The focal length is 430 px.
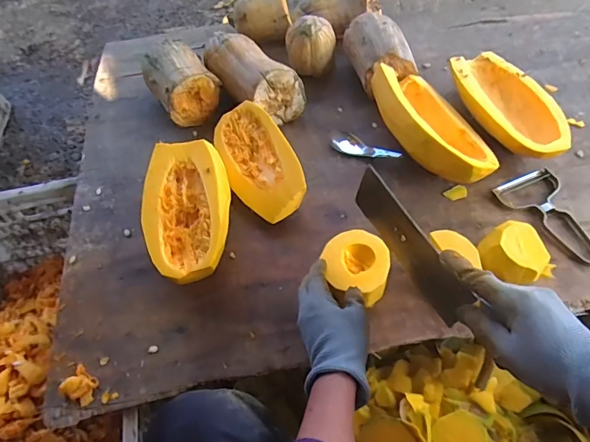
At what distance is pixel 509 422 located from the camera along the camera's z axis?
53.0 centimetres

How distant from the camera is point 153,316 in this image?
0.57 metres

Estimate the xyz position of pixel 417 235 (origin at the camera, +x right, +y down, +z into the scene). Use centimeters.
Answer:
(11.9, 1.4, 41.8)

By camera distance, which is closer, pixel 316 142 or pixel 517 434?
pixel 517 434

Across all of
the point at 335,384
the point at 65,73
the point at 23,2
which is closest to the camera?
the point at 335,384

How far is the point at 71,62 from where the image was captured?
56.85 inches

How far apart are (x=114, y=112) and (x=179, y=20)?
0.91m

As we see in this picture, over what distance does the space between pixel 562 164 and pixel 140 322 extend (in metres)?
0.64

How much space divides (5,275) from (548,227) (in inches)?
39.47

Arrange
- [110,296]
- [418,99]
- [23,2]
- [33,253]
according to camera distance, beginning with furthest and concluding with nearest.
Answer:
[23,2] > [33,253] > [418,99] > [110,296]

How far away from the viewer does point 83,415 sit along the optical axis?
52.6 centimetres

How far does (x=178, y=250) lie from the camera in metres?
0.56

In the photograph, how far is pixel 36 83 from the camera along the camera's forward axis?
4.606 ft

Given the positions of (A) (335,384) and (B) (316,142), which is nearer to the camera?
(A) (335,384)

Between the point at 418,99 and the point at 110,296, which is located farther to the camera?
the point at 418,99

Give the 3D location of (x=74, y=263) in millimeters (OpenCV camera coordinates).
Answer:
(-318, 61, 633)

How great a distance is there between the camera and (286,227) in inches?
23.96

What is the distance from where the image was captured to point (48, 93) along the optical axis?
4.506 feet

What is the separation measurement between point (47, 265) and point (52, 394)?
1.331ft

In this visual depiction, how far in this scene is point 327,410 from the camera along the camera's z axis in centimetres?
37.6

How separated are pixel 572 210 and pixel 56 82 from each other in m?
1.46

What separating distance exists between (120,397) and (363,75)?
582mm

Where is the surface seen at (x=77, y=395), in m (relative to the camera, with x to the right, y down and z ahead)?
(-0.263, 0.211, 0.529)
